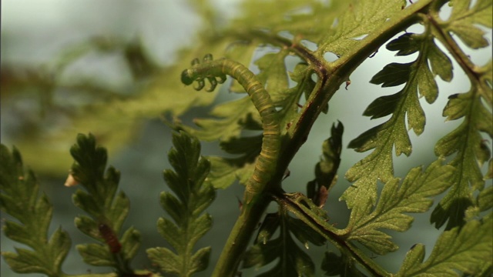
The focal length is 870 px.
Question: In this picture, how far from the camera is the fern leaf located at column 398, row 114?
A: 3.7 in B: 6.8 in
Answer: A

Question: Measure the fern leaf located at column 398, row 114 for me, longest side. I need it in inches.
Answer: 0.8 in

